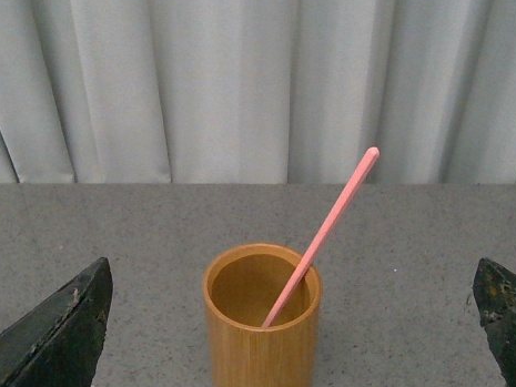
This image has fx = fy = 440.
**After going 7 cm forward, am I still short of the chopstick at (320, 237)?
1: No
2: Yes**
2

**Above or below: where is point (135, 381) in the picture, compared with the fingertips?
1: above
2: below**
2

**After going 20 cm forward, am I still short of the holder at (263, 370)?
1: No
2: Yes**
1

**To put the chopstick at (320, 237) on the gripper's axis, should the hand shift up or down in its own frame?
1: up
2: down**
2

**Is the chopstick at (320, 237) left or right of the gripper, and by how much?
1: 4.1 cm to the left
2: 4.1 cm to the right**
2

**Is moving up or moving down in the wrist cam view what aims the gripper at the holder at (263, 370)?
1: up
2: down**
2

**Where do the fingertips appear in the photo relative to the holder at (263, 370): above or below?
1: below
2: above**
2

